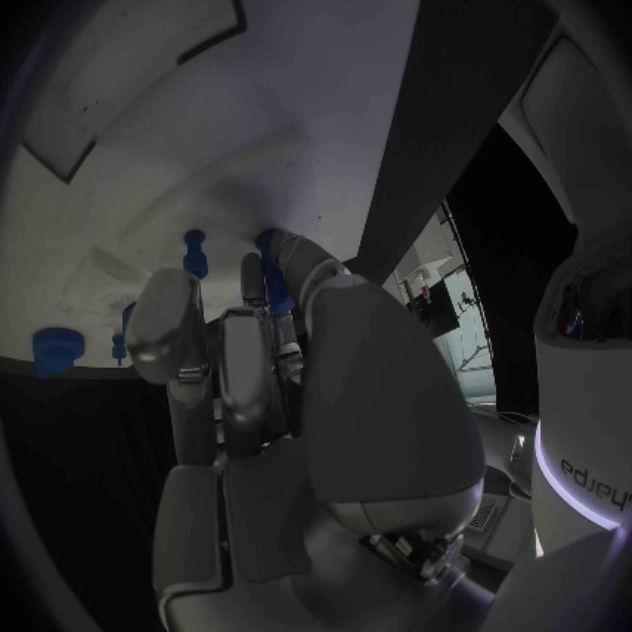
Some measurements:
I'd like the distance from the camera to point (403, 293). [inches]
65.2 in
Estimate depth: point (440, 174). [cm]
13.6 cm
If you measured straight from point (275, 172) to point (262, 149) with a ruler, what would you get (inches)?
0.5 in
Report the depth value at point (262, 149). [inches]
2.9 in
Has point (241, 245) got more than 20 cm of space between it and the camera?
no
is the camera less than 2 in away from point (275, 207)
no
